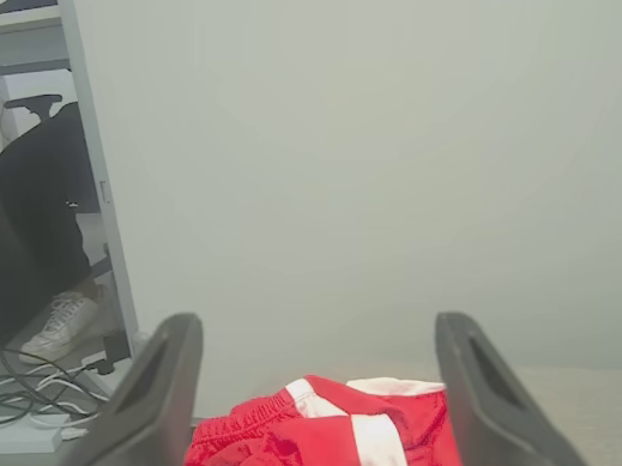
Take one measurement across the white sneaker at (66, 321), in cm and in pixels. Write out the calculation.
True size ≈ 22.5 cm
Edges: (38, 365), (84, 295)
Size in pixels = √((84 - 38)² + (365 - 295)²) = 84 px
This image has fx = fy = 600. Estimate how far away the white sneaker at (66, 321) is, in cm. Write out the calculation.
Depth = focal length · true size / size in pixels = 600 · 22.5 / 84 = 160.7 cm
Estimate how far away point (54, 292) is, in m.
1.672
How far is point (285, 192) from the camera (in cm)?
85.9
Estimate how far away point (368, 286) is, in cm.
87.3
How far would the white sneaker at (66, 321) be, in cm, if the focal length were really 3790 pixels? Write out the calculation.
Depth = focal length · true size / size in pixels = 3790 · 22.5 / 84 = 1015.2 cm
